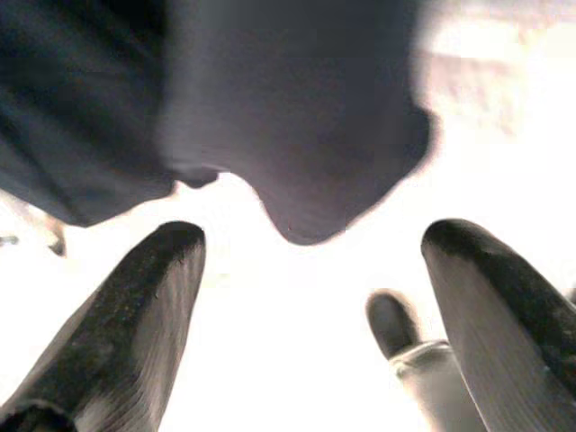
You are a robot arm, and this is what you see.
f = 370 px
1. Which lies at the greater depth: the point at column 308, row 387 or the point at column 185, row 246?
The point at column 308, row 387, by depth.
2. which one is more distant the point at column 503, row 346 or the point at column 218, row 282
The farther one is the point at column 218, row 282.
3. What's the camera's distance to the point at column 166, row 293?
That's 70mm.
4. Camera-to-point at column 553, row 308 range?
Close to 60mm.
